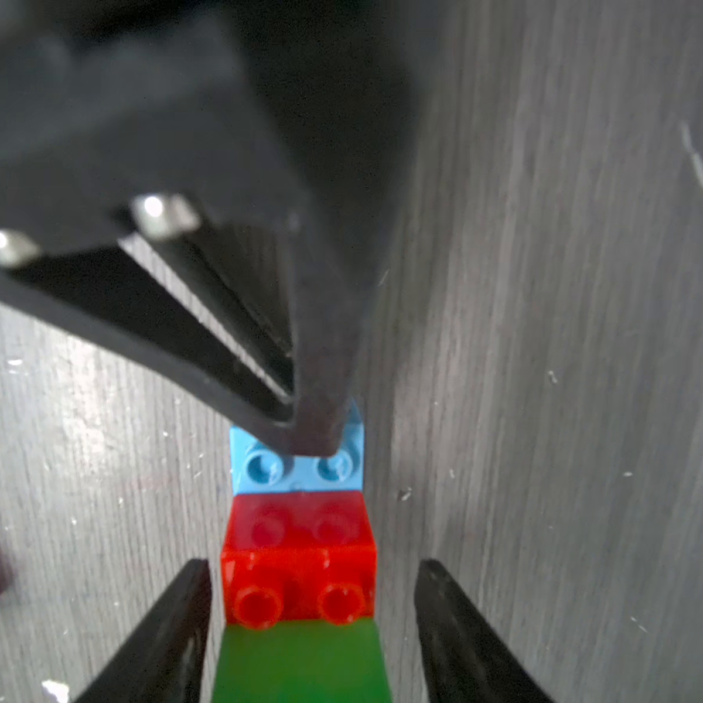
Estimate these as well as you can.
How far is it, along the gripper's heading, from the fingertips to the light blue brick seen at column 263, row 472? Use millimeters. 5 millimeters from the fingertips.
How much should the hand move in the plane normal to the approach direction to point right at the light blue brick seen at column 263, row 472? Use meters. It's 0.015 meters to the left and 0.026 meters up.
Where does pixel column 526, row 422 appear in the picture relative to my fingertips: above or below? Pixel column 526, row 422 appears above the fingertips in the picture.
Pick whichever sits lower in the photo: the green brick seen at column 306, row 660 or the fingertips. The green brick seen at column 306, row 660 is lower in the photo.
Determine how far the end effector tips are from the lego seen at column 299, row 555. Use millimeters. roughly 24 millimeters
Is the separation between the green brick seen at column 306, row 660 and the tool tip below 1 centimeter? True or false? false
